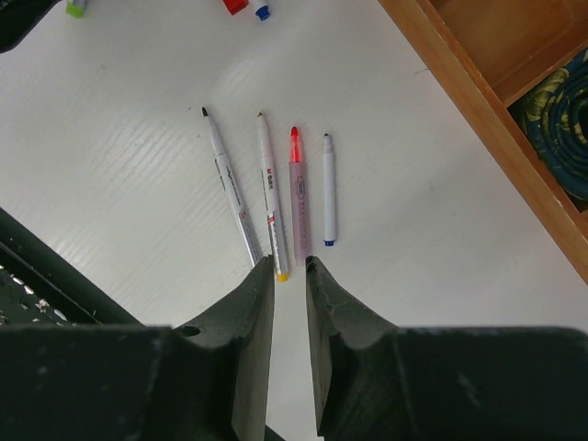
Q: Compute the distance between the fingertips and the translucent red pen. Give it in mm.
A: Approx. 120 millimetres
Q: How far apart are the fingertips and the brown wooden compartment tray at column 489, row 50? Give it in mm.
A: Approx. 205 millimetres
